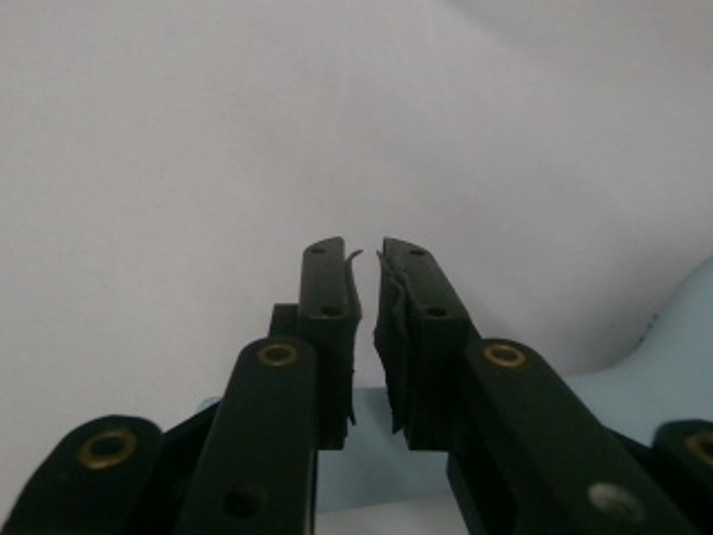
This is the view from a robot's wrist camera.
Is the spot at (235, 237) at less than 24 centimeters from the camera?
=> Yes
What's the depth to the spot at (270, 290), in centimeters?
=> Roughly 15.0 centimeters
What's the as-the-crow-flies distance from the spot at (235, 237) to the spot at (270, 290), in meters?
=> Roughly 0.023 meters
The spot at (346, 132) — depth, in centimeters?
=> Roughly 16.8 centimeters
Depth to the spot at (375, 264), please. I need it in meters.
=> Roughly 0.151 meters
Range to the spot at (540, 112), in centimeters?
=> Roughly 16.5 centimeters
